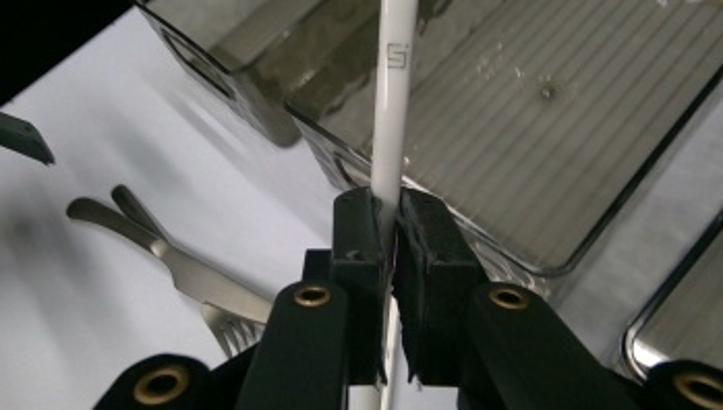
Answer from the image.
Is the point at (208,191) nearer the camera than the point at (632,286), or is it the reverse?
point at (632,286)
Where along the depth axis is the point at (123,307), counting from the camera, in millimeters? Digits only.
280
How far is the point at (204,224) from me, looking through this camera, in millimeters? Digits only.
296
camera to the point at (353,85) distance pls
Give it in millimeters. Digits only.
258
